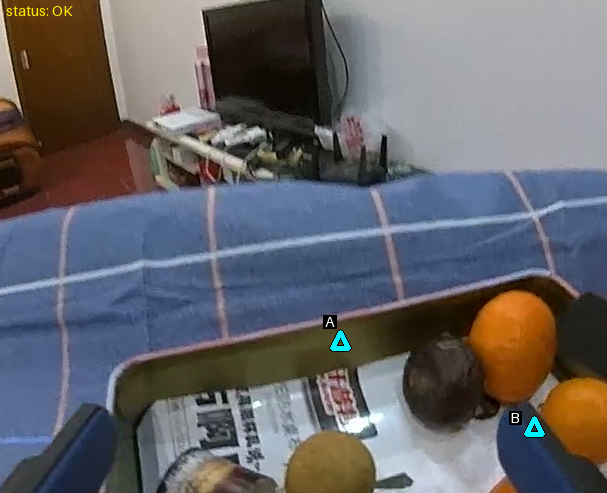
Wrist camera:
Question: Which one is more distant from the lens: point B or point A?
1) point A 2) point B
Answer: 1

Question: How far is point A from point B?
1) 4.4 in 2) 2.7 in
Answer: 1

